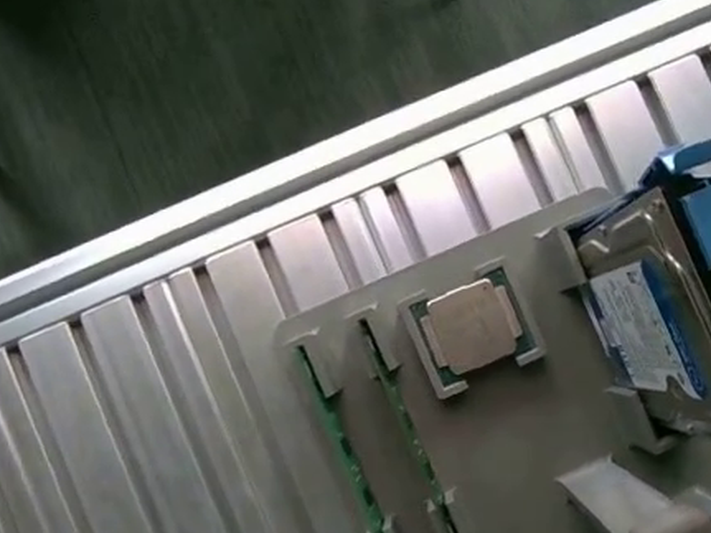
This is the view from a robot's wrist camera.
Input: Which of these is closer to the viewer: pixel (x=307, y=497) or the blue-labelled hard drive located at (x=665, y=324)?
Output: The blue-labelled hard drive located at (x=665, y=324)
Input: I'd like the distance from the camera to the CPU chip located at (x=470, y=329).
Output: 344 mm
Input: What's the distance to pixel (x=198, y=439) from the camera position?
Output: 375 mm
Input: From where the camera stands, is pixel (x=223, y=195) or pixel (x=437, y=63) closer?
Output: Pixel (x=223, y=195)
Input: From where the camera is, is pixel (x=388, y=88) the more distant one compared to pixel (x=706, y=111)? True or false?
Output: True
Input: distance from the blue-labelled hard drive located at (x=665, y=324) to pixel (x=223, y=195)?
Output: 254 mm
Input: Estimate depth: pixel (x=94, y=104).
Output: 1335 mm
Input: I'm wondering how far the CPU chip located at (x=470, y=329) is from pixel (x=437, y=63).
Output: 1025 mm
